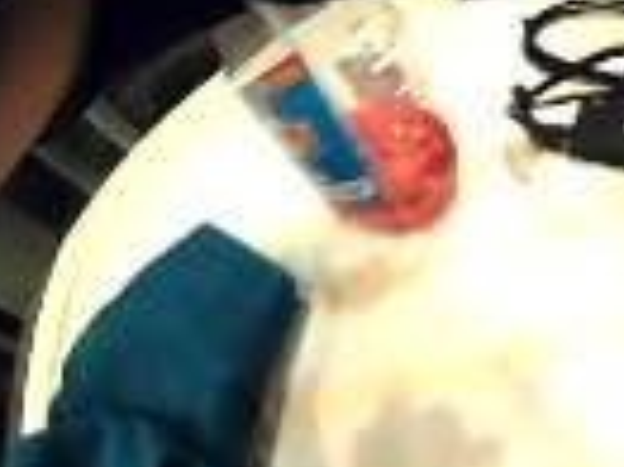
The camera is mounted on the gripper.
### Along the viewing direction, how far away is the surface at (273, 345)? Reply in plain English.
Seen from the camera, the surface at (273, 345) lies at a depth of 8.4in.

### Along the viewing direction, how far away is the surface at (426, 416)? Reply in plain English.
Seen from the camera, the surface at (426, 416) lies at a depth of 6.7in.

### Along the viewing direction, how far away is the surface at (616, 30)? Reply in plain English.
Seen from the camera, the surface at (616, 30) lies at a depth of 10.3in.

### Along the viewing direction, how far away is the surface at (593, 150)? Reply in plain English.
Seen from the camera, the surface at (593, 150) lies at a depth of 7.3in.

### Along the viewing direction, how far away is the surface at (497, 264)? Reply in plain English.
Seen from the camera, the surface at (497, 264) lies at a depth of 7.5in.

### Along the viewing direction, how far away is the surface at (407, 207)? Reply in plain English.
Seen from the camera, the surface at (407, 207) lies at a depth of 8.3in.

